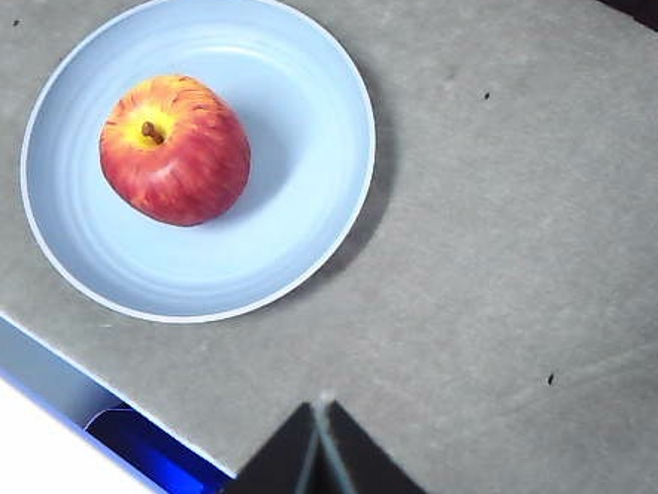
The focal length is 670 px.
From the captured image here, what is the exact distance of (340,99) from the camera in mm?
383

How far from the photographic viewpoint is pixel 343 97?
0.382 meters

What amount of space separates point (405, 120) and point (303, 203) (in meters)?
0.078

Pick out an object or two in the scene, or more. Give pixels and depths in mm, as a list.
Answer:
- red apple (173, 149): 326 mm
- blue plate (297, 187): 380 mm

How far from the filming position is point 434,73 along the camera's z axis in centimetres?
40.1

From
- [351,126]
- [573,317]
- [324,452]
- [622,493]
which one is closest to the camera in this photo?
[324,452]

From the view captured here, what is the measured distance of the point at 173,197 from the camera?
33.2cm

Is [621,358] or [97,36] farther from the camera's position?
[97,36]

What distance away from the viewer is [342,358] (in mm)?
354

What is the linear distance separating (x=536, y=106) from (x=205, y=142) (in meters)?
0.189

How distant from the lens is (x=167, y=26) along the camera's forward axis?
405 mm

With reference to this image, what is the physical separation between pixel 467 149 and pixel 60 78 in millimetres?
234

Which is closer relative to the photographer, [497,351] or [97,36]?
[497,351]

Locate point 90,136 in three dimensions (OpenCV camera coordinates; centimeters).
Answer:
(-13.8, -6.4, 39.5)

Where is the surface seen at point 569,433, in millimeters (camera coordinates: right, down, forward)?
(120, 93, 332)

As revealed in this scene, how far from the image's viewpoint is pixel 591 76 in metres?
0.390

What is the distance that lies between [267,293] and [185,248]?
5.9cm

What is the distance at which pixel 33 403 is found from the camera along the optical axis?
35.8cm
